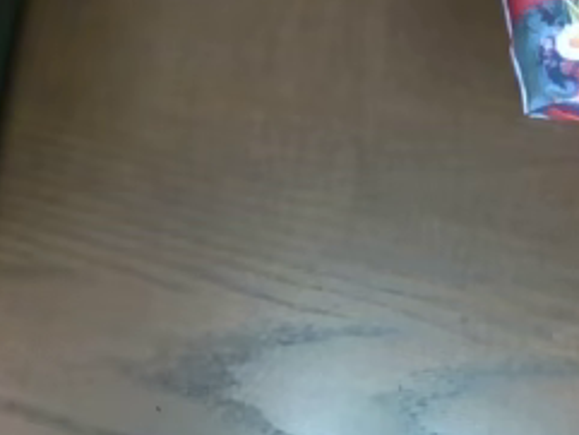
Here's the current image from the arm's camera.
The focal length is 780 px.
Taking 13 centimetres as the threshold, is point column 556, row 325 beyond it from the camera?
yes
